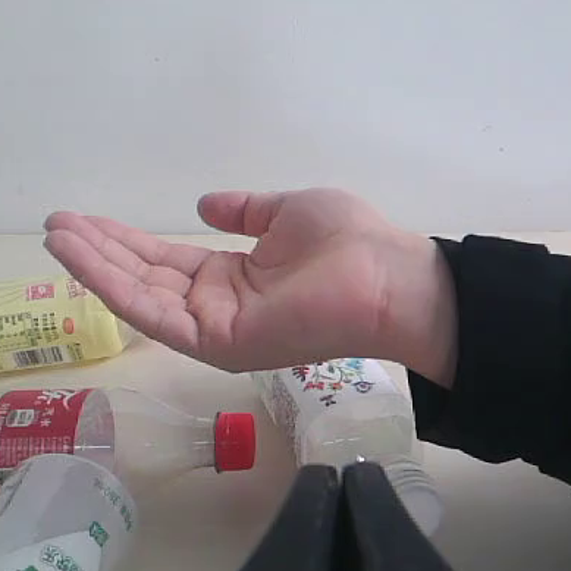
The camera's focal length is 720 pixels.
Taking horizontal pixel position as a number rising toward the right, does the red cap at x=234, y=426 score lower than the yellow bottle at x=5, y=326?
no
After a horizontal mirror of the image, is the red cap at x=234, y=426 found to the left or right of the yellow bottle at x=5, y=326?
left
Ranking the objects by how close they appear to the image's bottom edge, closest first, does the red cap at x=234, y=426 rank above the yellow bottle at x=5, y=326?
yes
